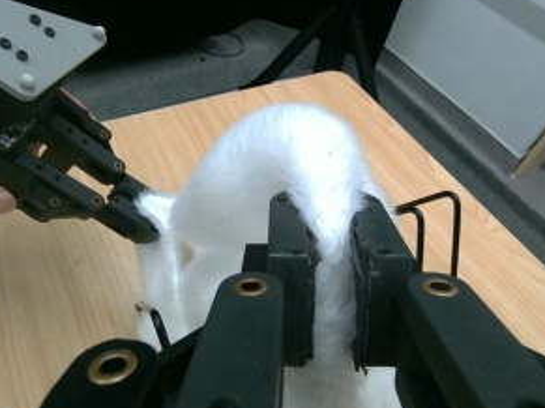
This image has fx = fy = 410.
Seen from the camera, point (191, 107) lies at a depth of 49 cm.
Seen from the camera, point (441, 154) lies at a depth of 139 cm.
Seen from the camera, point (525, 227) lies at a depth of 123 cm.
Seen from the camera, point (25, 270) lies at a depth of 34 cm.
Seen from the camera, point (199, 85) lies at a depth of 150 cm.
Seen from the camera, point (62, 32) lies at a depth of 18 cm.
